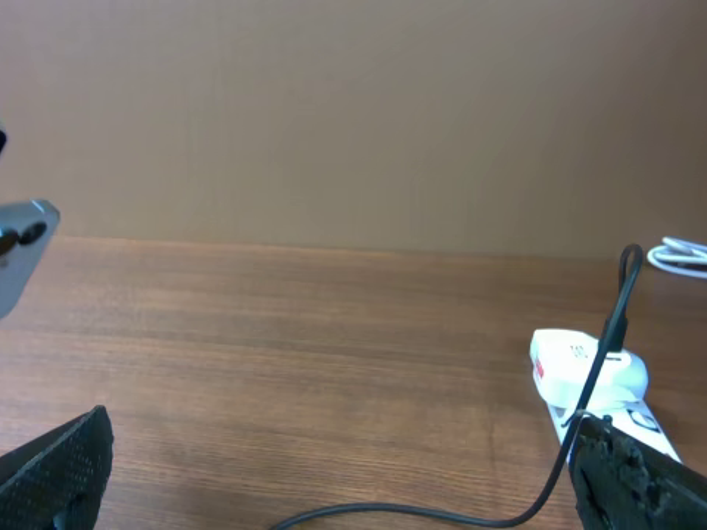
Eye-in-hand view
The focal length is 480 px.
The depth of the point at (563, 75) is fifty-four centimetres.
Depth-wise, the point at (348, 177) exceeds the point at (311, 365) by nineteen centimetres.
Relative to the point at (619, 452), the point at (336, 371) is further back by thirty-three centimetres.
Measured from the camera, the point at (423, 156) is fifty-nine centimetres away.
